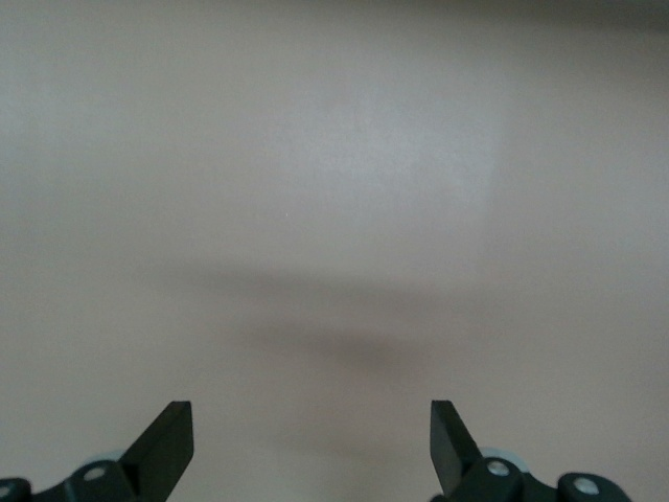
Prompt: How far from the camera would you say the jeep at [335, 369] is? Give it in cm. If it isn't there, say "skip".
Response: skip

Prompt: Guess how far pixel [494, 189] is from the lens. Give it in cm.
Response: 55.6cm

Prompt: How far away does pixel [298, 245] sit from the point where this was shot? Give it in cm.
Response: 57.6cm

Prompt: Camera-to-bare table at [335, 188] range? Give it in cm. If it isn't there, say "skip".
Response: 56.4cm

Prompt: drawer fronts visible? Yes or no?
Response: no

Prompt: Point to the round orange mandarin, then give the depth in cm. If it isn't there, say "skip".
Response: skip

